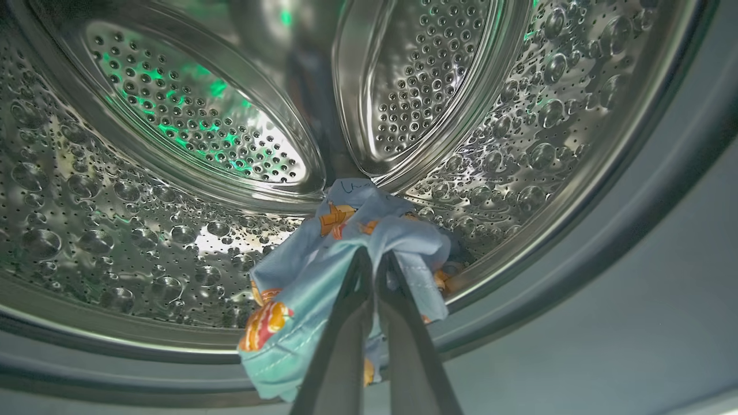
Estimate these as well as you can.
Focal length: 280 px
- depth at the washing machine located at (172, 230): 31.8 cm.
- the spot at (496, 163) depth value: 29.9 cm.
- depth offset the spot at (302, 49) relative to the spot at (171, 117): -4.6 cm.
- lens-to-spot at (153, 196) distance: 32.5 cm.
